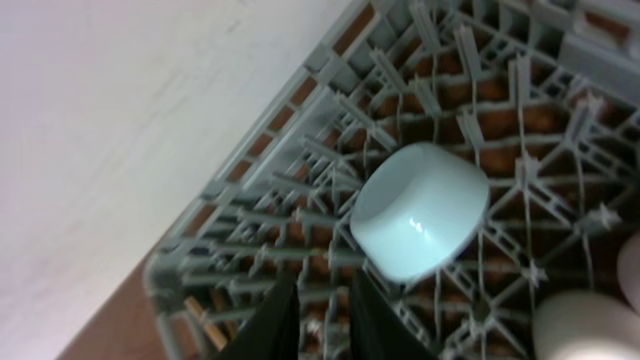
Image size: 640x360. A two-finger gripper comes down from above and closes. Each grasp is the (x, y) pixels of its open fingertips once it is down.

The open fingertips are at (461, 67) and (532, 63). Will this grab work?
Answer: No

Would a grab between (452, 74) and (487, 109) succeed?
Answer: No

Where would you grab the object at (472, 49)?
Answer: [[437, 50], [501, 48]]

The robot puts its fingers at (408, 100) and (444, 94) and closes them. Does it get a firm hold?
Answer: Yes

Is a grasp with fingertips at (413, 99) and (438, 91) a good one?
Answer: Yes

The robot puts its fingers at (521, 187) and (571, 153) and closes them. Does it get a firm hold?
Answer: No

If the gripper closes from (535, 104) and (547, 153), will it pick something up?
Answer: No

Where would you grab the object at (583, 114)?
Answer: [[574, 148], [590, 89]]

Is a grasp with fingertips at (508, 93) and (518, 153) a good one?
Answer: No

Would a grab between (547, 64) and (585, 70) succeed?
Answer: No

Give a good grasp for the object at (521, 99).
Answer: [[494, 87], [545, 71]]

